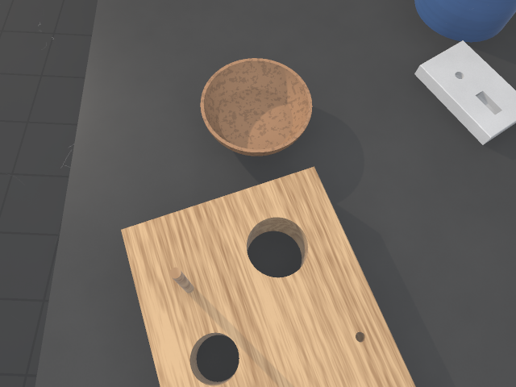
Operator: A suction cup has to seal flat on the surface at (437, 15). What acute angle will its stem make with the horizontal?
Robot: approximately 0°
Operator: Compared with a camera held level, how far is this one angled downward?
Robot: approximately 68°
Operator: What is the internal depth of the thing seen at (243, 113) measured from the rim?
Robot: approximately 1.9 centimeters
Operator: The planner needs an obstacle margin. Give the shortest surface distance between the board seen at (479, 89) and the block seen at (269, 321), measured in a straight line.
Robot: approximately 11.9 centimeters
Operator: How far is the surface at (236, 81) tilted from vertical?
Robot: approximately 30°
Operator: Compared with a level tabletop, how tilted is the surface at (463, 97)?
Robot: approximately 0°
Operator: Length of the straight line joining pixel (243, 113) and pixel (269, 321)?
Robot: approximately 14.1 centimeters
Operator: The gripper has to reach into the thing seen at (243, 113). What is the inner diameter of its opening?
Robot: approximately 6.7 centimeters
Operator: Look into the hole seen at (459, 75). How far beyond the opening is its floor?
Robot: approximately 0.3 centimeters
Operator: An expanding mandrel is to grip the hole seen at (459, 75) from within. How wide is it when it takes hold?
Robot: approximately 0.6 centimeters
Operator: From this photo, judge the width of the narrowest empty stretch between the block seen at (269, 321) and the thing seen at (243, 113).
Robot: approximately 1.9 centimeters
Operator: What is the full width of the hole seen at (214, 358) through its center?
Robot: approximately 2.4 centimeters
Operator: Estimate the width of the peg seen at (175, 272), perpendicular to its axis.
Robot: approximately 0.5 centimeters
